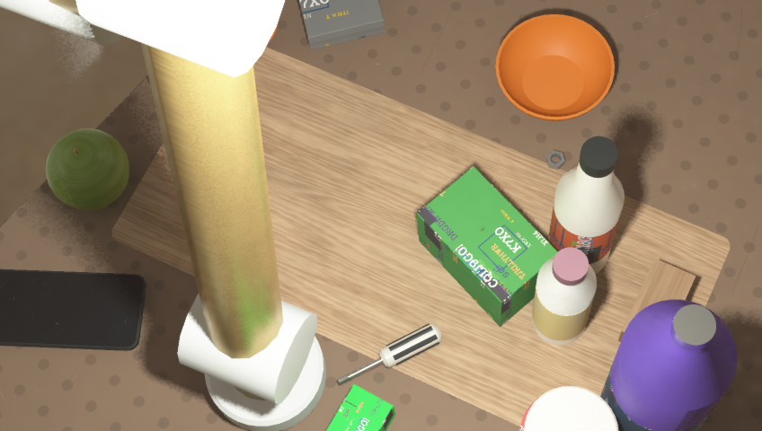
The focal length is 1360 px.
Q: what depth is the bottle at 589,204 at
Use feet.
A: 3.8
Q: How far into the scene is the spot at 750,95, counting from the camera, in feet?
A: 4.5
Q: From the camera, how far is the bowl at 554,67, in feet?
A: 4.5
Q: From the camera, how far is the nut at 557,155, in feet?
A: 4.4
